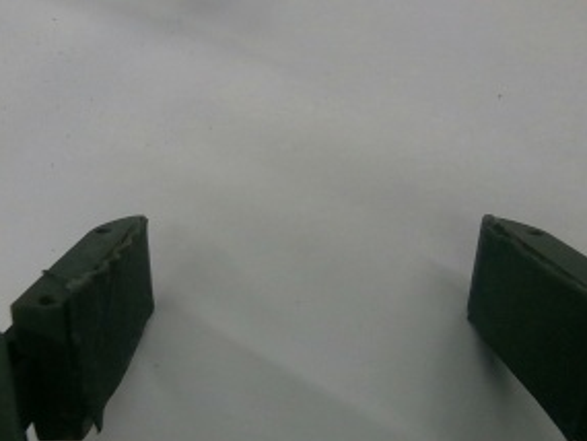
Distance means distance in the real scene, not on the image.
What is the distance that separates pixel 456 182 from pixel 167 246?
0.080 metres

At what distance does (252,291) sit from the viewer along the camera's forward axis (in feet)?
0.359

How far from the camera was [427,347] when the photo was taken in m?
0.105

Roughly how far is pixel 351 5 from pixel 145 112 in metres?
0.086

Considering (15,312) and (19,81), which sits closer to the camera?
(15,312)

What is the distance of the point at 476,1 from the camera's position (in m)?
0.167

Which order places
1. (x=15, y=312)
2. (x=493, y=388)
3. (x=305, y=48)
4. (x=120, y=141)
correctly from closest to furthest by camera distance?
(x=15, y=312) → (x=493, y=388) → (x=120, y=141) → (x=305, y=48)

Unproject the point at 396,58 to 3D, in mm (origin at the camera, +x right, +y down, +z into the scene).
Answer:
(34, -54, 149)

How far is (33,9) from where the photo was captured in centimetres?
15.7

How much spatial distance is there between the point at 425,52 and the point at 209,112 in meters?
0.076

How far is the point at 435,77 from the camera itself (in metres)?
0.146

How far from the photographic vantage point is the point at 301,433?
0.314 feet

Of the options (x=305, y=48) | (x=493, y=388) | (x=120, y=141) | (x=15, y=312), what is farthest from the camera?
(x=305, y=48)

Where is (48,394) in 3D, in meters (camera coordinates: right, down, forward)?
(-0.036, 0.025, 0.063)

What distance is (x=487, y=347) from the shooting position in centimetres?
10.7

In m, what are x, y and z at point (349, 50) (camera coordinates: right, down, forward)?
(0.018, -0.057, 0.151)

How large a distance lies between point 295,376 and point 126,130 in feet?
0.277

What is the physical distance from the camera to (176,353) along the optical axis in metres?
0.102

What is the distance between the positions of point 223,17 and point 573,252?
133 mm

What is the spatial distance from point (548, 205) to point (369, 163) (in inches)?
1.92

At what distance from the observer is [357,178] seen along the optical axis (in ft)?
0.410

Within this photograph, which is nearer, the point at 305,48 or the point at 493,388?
the point at 493,388

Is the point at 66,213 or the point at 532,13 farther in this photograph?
the point at 532,13
